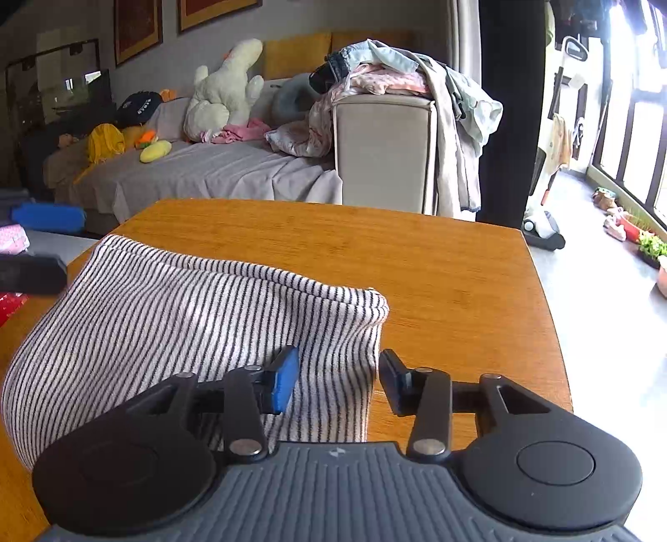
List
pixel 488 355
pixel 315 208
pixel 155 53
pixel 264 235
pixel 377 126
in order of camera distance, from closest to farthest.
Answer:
1. pixel 488 355
2. pixel 264 235
3. pixel 315 208
4. pixel 377 126
5. pixel 155 53

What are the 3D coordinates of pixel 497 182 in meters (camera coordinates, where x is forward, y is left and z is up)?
(1.068, -0.634, 0.396)

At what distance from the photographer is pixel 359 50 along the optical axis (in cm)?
61.2

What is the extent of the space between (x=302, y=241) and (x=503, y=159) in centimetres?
104.9

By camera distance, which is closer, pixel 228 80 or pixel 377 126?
pixel 377 126

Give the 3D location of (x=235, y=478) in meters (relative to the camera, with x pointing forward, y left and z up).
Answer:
(0.046, 0.018, -0.035)

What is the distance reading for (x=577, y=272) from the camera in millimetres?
1219

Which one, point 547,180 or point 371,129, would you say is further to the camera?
point 547,180

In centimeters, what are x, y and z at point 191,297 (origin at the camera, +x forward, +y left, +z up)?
(14.5, 7.3, -0.7)

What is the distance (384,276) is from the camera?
282 mm

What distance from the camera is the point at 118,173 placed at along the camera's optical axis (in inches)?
47.04

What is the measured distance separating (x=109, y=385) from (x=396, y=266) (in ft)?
0.835

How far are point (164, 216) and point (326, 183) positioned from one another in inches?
18.07

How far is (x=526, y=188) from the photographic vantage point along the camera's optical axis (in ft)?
3.511

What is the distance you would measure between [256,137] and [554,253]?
5.180ft

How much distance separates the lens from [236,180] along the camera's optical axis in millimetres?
897

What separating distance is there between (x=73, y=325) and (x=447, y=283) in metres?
0.286

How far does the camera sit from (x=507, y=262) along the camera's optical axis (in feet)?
0.970

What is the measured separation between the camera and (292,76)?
4.276 feet

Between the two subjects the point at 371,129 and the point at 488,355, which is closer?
the point at 488,355

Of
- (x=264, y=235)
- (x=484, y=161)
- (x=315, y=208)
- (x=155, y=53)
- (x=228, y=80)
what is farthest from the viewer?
(x=155, y=53)

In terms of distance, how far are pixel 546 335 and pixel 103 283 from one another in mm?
316

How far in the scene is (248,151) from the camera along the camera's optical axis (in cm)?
103.1
